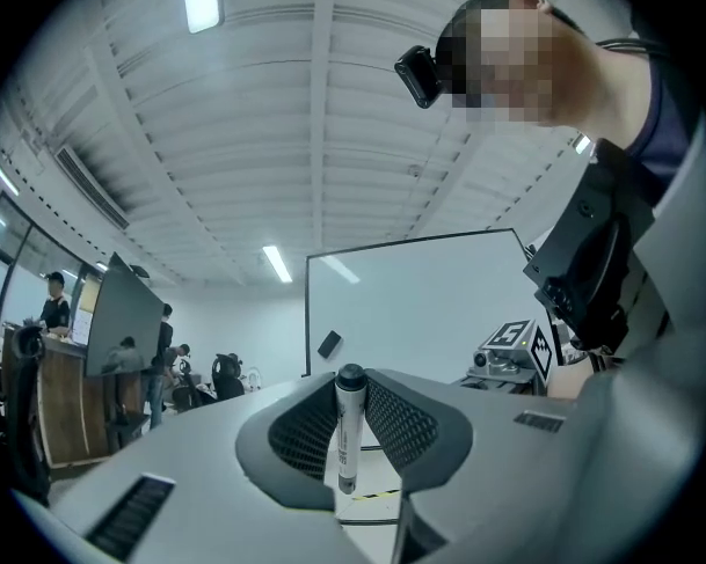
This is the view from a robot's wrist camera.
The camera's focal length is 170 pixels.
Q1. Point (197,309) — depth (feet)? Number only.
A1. 10.5

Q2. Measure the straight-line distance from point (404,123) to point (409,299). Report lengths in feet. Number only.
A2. 5.3

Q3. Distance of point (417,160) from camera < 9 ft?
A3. Yep

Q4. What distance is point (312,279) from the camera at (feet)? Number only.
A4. 2.8

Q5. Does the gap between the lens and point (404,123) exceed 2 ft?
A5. Yep

